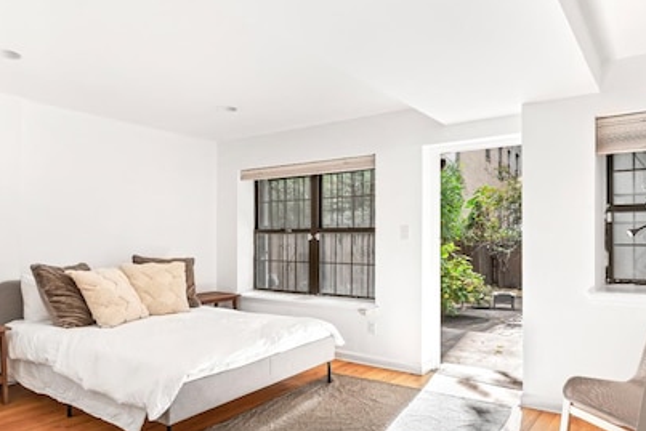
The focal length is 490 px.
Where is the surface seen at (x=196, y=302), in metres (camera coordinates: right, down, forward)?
(-1.15, 0.79, 4.32)

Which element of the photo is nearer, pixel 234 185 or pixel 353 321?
pixel 353 321

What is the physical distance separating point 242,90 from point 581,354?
9.71ft

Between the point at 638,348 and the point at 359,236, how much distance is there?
2.47 metres

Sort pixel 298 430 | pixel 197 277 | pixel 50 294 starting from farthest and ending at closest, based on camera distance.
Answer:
pixel 197 277
pixel 50 294
pixel 298 430

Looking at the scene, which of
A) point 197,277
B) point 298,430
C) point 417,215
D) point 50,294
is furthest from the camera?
point 197,277

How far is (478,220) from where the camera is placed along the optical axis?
774 centimetres

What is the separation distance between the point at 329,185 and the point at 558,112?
7.55 ft

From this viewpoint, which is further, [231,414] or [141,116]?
[141,116]

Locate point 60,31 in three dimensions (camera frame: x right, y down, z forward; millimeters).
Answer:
(-1410, -978, 2653)

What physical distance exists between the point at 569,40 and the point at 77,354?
313 cm

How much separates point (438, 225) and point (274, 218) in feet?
6.21

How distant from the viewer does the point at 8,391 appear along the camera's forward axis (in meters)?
3.49

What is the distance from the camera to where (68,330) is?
3172mm

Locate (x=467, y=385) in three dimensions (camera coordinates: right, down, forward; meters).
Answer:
(1.13, 1.34, 3.77)

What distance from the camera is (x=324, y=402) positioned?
3327 mm

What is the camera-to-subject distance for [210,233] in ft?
17.7

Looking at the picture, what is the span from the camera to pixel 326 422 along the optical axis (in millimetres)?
2975

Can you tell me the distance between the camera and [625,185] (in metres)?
3.31

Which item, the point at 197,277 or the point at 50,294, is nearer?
the point at 50,294

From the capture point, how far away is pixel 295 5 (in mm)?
1981

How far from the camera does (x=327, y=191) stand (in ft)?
16.5

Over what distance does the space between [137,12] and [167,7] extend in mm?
170
